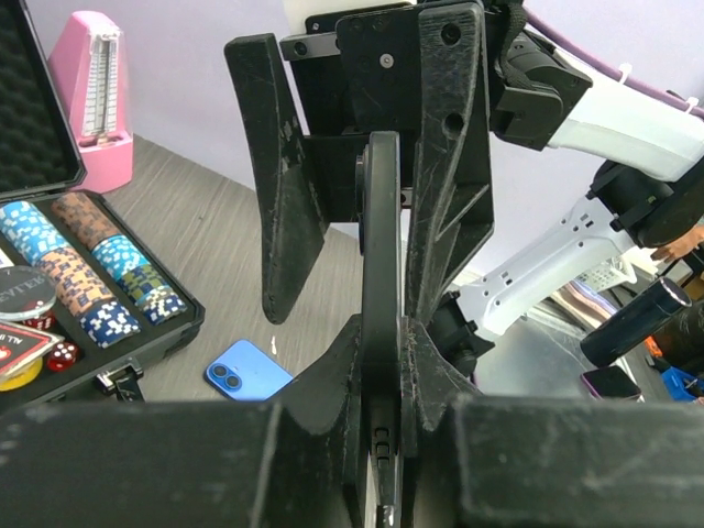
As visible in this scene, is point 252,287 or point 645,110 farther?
point 252,287

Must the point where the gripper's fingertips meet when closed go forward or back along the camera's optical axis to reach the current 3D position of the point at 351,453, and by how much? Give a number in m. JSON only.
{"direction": "back", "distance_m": 0.070}

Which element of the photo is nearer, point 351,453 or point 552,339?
point 351,453

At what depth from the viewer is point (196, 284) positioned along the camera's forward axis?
23.75 inches

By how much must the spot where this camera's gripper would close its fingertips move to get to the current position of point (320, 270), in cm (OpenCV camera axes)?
(-5.5, -0.9, 58.4)

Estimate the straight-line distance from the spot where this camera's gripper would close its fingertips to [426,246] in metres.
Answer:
0.044

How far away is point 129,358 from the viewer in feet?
1.447

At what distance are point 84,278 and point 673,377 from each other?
317.0 cm

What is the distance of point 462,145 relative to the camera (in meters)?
0.185

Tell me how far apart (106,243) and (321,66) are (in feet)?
1.206

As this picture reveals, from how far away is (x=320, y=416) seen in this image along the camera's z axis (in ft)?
0.236

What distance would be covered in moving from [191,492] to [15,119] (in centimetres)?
62.3

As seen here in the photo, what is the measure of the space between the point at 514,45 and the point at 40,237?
0.444m

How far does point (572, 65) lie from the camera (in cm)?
31.9

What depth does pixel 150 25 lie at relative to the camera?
673mm

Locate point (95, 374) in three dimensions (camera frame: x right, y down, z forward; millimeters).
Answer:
(-217, 94, 419)

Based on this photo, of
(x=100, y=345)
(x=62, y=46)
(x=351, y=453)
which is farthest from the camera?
(x=62, y=46)

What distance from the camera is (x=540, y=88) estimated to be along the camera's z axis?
29.0cm

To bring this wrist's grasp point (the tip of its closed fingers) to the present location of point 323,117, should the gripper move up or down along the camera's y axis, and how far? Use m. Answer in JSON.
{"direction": "up", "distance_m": 0.091}

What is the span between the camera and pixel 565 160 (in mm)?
755

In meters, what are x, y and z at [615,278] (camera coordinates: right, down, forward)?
(0.616, 0.035, 1.062)

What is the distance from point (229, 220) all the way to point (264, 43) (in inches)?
20.94

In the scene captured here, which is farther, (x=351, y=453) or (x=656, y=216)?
(x=656, y=216)

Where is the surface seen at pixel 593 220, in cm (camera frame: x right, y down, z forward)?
(25.6, -4.6, 48.4)

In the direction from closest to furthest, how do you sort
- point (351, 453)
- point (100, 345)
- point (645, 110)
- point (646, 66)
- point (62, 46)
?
point (351, 453) → point (645, 110) → point (100, 345) → point (62, 46) → point (646, 66)

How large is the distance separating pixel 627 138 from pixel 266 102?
1.000ft

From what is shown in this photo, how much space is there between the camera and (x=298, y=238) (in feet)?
0.722
